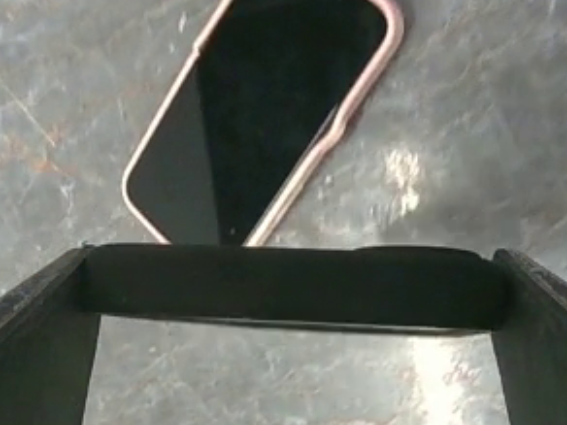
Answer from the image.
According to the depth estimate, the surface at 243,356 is 14.2 inches from the camera.
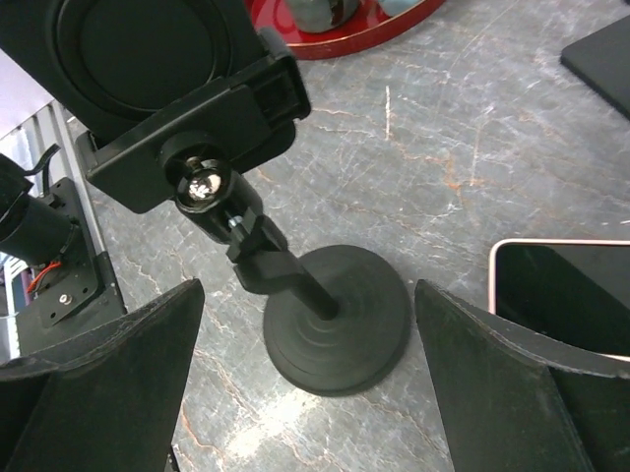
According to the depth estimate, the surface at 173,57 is 5.3 inches from the camera.
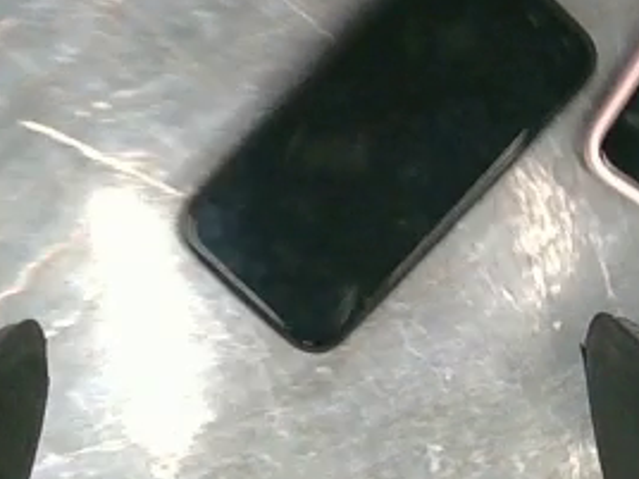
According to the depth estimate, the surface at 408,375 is 13.7 inches from the camera.
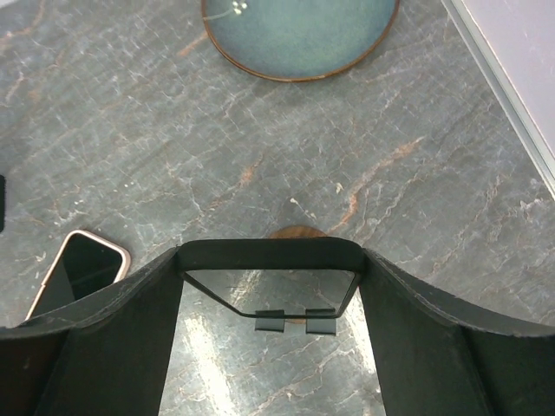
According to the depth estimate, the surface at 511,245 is 12.6 inches from the camera.
